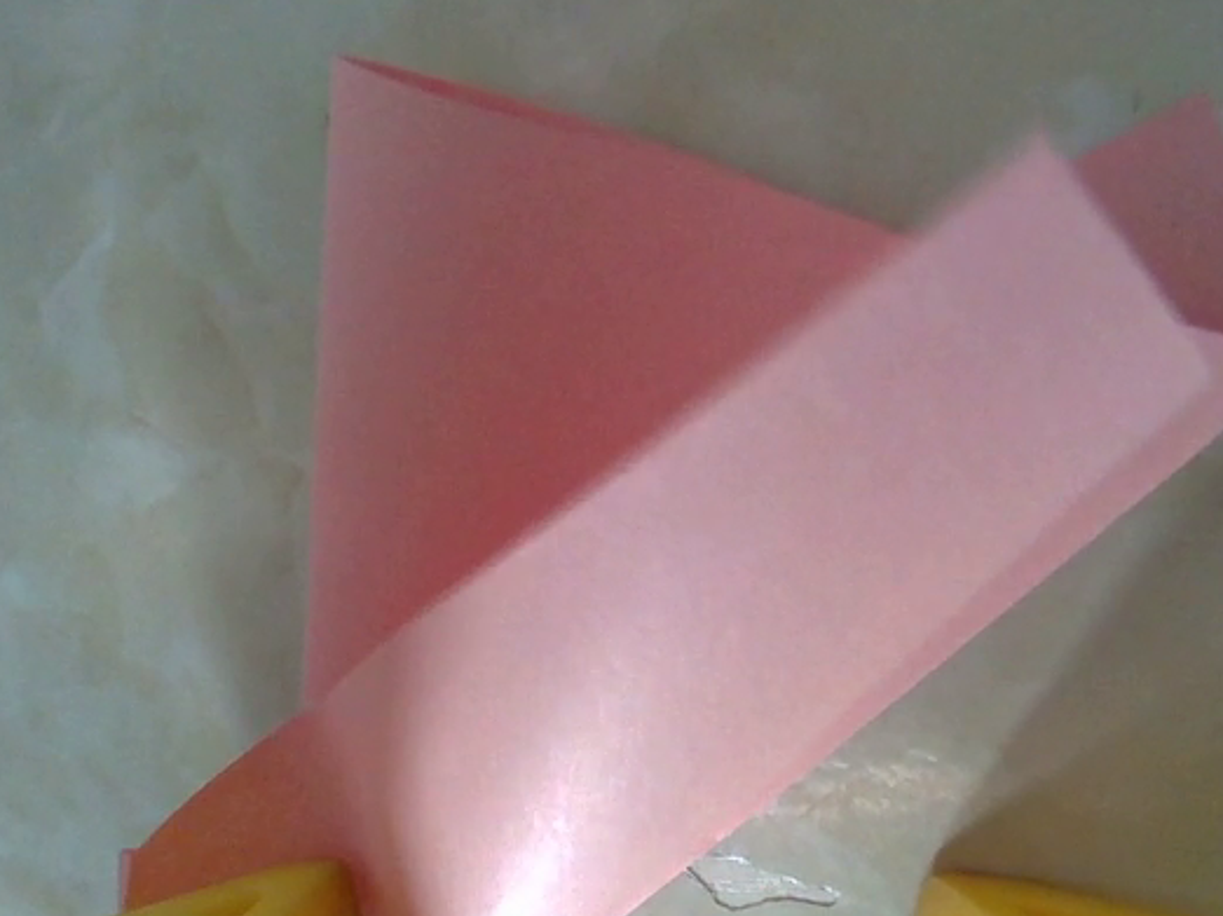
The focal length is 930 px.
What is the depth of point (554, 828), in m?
0.089
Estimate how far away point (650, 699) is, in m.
0.083
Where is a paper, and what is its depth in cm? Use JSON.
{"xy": [697, 453], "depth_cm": 7.6}
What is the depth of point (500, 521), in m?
0.087
